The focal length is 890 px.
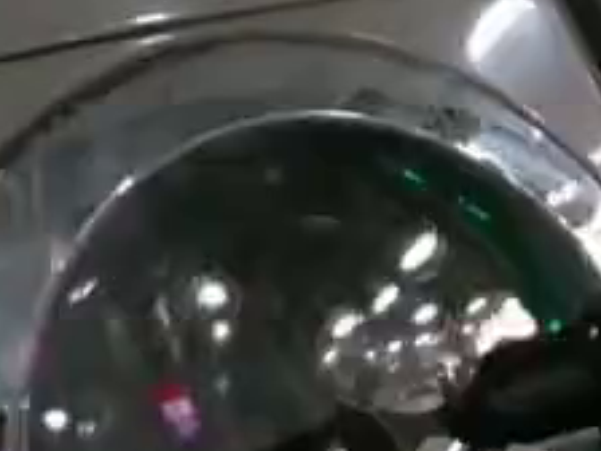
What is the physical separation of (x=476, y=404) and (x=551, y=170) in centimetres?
26.9

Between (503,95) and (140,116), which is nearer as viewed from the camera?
(140,116)

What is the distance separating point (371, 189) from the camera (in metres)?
0.610

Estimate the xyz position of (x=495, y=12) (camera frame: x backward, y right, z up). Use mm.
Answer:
(-726, 146, 166)

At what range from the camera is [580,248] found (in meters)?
0.622

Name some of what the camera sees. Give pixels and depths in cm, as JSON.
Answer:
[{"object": "door", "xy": [272, 310], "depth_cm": 57.8}]

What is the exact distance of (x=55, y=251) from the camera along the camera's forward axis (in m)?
0.472

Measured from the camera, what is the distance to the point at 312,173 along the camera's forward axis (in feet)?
1.927

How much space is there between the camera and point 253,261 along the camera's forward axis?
1.894ft

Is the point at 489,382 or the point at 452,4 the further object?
the point at 452,4

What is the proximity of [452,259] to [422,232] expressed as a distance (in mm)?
27

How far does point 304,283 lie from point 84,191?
0.167 meters

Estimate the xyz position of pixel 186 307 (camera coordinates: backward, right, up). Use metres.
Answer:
(-0.552, -0.073, -0.051)

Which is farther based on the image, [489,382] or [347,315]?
[347,315]

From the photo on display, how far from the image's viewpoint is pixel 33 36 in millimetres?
556

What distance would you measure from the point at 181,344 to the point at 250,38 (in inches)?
8.20

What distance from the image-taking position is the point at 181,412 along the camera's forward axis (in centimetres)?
53.5

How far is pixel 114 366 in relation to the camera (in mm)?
518
